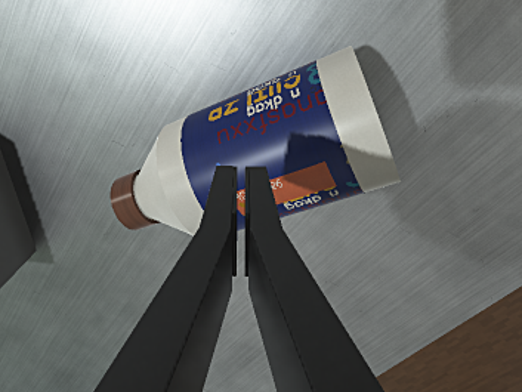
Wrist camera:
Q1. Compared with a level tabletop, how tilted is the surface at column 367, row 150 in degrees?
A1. 1

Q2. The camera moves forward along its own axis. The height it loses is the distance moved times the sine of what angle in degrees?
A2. 58

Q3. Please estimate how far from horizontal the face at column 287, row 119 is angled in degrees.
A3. 40

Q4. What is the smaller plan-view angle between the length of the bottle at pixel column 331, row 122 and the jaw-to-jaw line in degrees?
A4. 26

